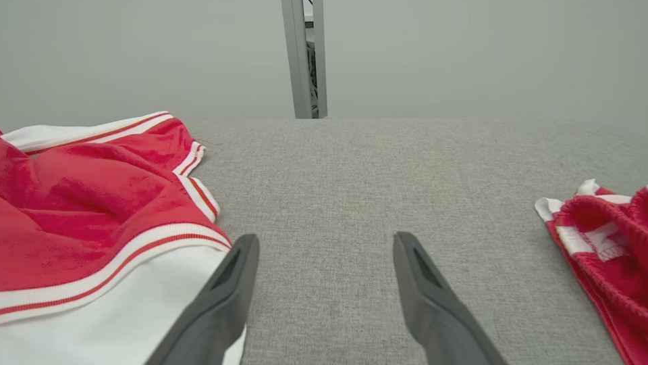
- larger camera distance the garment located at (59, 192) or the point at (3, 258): garment located at (59, 192)
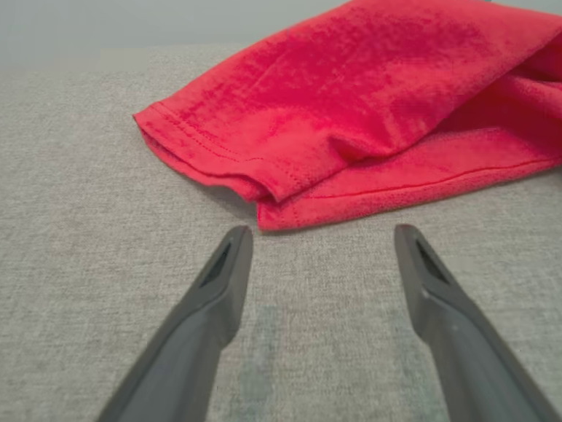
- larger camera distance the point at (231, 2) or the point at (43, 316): point at (231, 2)
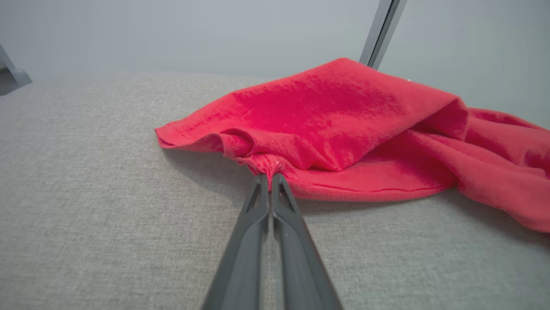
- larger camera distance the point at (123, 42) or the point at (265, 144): point at (123, 42)
